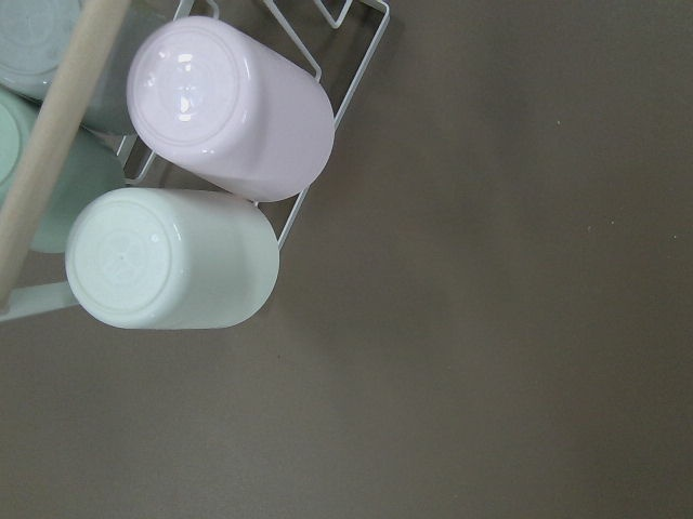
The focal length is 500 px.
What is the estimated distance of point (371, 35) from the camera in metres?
0.340

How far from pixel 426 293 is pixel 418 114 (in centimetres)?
12.3

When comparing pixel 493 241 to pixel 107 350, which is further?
pixel 107 350

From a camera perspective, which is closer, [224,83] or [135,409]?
[224,83]

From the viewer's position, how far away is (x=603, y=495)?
35.1cm

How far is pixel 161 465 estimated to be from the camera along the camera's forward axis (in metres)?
0.381

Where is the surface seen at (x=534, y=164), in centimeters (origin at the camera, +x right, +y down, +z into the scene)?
(12.6, -6.6, 33.8)

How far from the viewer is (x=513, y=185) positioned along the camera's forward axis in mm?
340

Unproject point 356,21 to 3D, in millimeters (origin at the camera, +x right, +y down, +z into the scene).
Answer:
(7, -164, 341)

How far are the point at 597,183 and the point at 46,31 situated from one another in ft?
1.048

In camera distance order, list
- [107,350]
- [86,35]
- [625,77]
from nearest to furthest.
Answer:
[86,35]
[625,77]
[107,350]

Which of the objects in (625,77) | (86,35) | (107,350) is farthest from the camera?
(107,350)

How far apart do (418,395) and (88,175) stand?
0.251 meters

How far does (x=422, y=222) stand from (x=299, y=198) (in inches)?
3.42

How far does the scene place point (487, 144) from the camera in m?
0.340

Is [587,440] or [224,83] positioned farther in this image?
[587,440]

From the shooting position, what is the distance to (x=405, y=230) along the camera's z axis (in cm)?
35.0

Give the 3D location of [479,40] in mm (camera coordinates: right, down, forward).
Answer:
(88, -148, 335)

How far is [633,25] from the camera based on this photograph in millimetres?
325

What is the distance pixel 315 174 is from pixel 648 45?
0.789ft

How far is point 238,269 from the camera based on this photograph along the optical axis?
233mm

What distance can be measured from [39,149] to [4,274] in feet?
0.164

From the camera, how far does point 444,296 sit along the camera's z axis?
351mm
